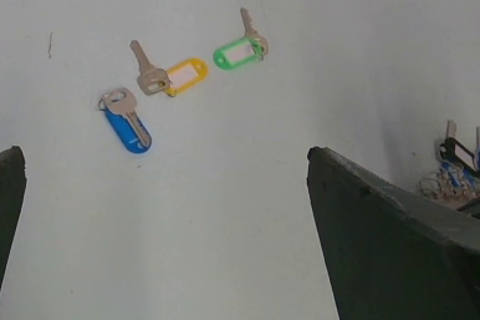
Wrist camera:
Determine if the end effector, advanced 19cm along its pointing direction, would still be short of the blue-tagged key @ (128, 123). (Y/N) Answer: N
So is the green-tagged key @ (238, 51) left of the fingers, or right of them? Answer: right
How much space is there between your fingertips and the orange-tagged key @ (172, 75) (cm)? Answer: approx. 26.5cm
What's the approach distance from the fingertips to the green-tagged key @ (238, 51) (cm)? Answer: approx. 23.5cm
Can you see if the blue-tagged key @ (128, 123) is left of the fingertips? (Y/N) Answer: Y
